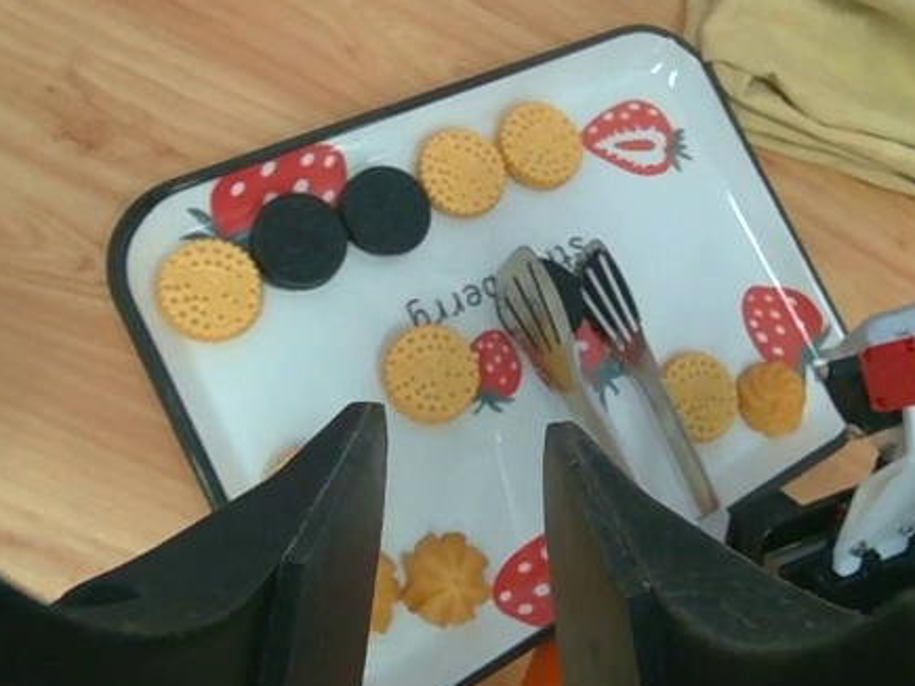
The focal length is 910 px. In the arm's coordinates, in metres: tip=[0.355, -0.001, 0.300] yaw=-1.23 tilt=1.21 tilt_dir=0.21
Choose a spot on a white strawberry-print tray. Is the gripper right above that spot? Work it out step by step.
White strawberry-print tray: at (667, 194)
Going straight down, the gripper lands at: (260, 541)
Gap right in the picture: about 0.210 m
Gap up in the picture: about 0.201 m
Picture right, in the arm's axes = (cos(yaw), sin(yaw)) = (cos(-1.23), sin(-1.23)) = (0.334, -0.942)
Picture up, in the arm's axes = (-sin(yaw), cos(yaw)) = (0.942, 0.334)
Move = gap right * picture right + gap up * picture up = 0.210 * (0.334, -0.942) + 0.201 * (0.942, 0.334) = (0.259, -0.131) m
Target = tip + move = (0.355, -0.001) + (0.259, -0.131) = (0.614, -0.132) m
Length of the move = sqrt(0.259^2 + (-0.131)^2) = 0.290 m
Lined up (within 0.02 m)? 0.290 >= 0.02, so no
